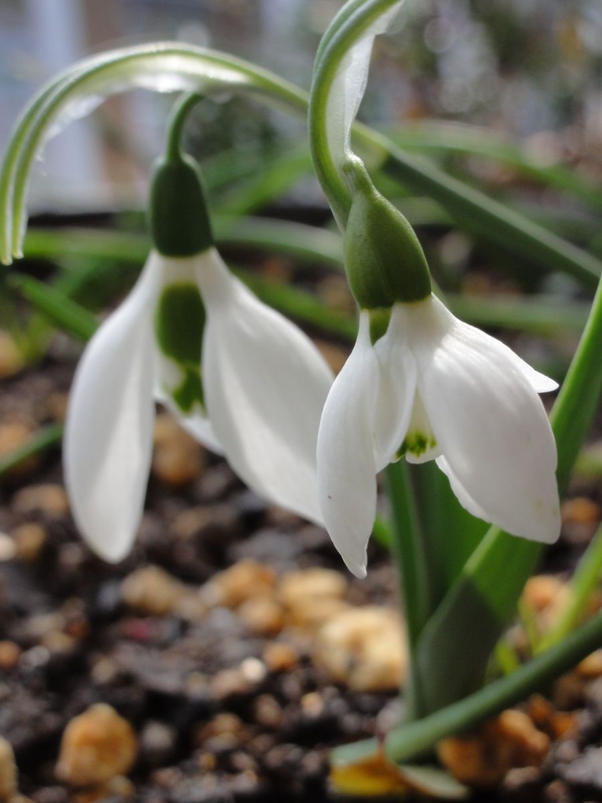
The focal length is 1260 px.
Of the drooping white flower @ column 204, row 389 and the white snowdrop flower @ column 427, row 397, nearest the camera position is the white snowdrop flower.
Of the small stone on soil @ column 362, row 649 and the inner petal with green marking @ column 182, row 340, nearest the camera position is the inner petal with green marking.
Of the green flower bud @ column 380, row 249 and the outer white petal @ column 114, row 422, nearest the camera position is the green flower bud.
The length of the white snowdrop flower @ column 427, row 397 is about 0.03 meters.
